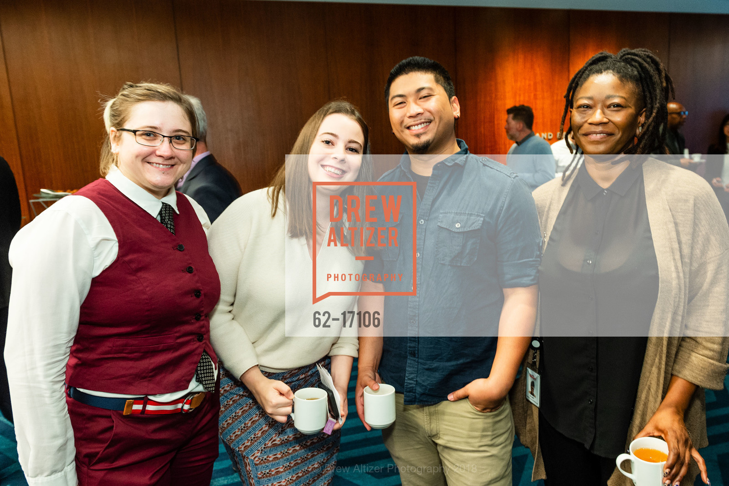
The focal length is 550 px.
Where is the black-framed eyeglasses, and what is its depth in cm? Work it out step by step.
Pixel: (160, 138)
Opposite edges: (116, 129), (195, 143)
Apparent size = sqrt((195 - 116)^2 + (143 - 129)^2) = 80 px
Real size: about 14.7 cm
Distance from the camera = focal length * real size / apparent size = 550 * 14.7 / 80 = 101.1 cm
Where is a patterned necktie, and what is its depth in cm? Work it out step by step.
Pixel: (205, 360)
Opposite edges: (164, 202), (209, 391)
Apparent size = sqrt((209 - 164)^2 + (391 - 202)^2) = 194 px
Real size: about 36.9 cm
Distance from the camera = focal length * real size / apparent size = 550 * 36.9 / 194 = 104.6 cm
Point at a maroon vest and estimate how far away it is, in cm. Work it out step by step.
Pixel: (146, 302)
Opposite edges: (131, 393), (178, 192)
Apparent size = sqrt((178 - 131)^2 + (393 - 192)^2) = 206 px
Real size: about 36.4 cm
Distance from the camera = focal length * real size / apparent size = 550 * 36.4 / 206 = 97.2 cm
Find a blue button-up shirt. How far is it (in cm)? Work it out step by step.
Pixel: (454, 273)
Opposite edges: (419, 404), (485, 159)
Apparent size = sqrt((485 - 419)^2 + (404 - 159)^2) = 254 px
Real size: about 53.2 cm
Distance from the camera = focal length * real size / apparent size = 550 * 53.2 / 254 = 115.2 cm
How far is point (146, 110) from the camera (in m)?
0.996
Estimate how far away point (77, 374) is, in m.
0.957
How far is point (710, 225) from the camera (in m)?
0.998
